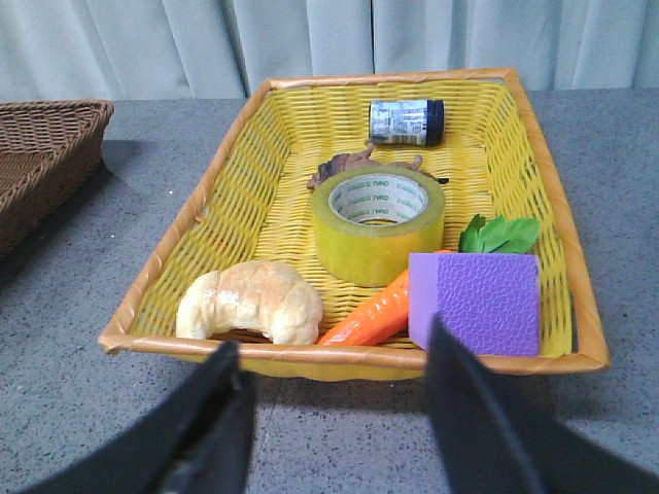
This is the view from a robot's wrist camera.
Turning the picture a quarter turn counterclockwise, is the tape then below or above the purple block at x=484, y=293?
below
To make the purple block at x=484, y=293's bounding box enclose the tape as well, do you extend it on the left or right side?
left
Compared with the tape, does the purple block at x=484, y=293 have more room between it and the photo's top edge?
yes
Dragging both straight at the camera, does the purple block at x=484, y=293 reach it after the tape?
no
Suppose the photo is turned upside down. Does the tape end up nearer the top than the purple block at x=484, y=293?
no
